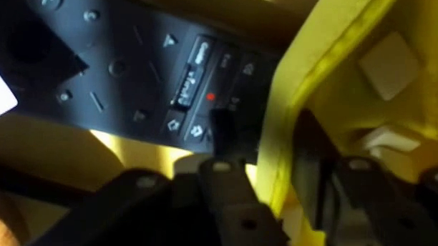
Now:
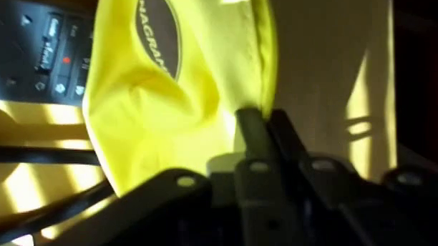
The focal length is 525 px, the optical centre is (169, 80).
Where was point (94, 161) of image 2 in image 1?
hidden
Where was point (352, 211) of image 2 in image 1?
on the gripper
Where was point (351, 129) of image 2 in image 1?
out of view
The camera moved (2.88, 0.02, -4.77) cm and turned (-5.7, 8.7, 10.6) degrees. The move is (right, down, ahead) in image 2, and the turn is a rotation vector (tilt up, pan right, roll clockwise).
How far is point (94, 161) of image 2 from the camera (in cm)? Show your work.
Match in image 1: hidden, so can't triangulate
Depth ≈ 25.6 cm
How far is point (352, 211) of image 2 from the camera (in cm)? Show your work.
Match in image 1: it moves with the camera, so can't triangulate
Depth ≈ 10.1 cm
